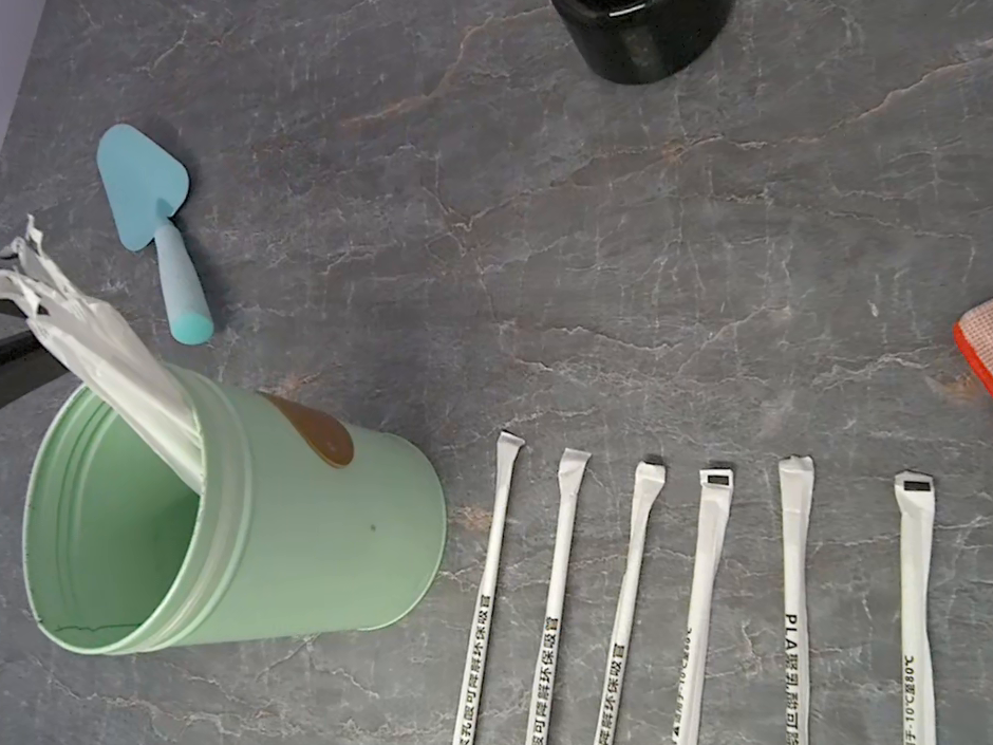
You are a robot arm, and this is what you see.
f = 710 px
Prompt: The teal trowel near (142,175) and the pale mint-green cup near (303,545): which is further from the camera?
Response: I think the teal trowel.

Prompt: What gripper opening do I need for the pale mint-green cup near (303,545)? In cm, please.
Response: That'd be about 9.7cm.

